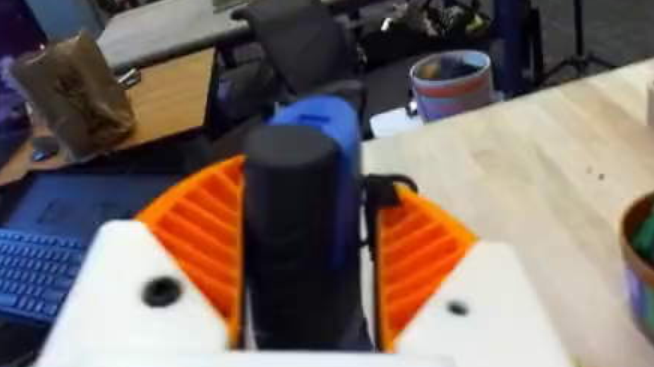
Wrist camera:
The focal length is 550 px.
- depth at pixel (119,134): 5 ft
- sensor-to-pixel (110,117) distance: 5 ft
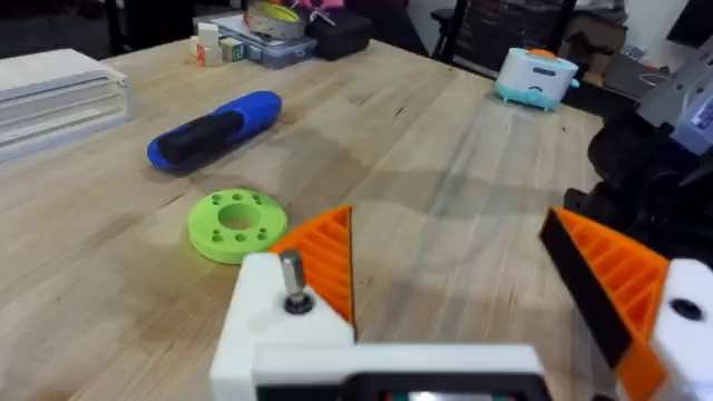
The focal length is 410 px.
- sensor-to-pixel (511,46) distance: 6 ft
